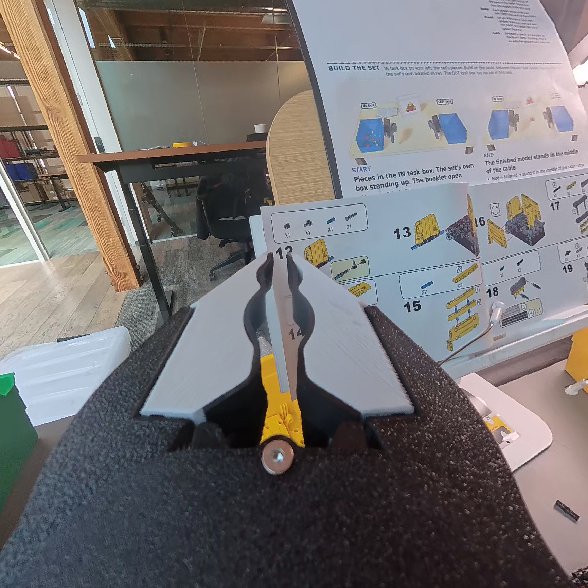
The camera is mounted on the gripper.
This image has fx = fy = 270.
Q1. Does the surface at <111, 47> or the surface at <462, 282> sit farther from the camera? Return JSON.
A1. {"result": "surface at <111, 47>"}

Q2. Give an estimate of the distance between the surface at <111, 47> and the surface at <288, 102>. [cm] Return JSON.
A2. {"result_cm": 373.8}

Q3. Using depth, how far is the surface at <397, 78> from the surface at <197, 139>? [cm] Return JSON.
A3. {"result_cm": 348.1}

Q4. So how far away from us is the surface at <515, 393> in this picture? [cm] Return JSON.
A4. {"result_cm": 38.8}

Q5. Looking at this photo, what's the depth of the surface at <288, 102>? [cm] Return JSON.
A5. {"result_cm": 18.8}

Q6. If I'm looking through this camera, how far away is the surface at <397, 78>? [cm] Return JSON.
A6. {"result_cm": 21.3}

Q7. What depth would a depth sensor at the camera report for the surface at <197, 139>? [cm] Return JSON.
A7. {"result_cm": 305.1}

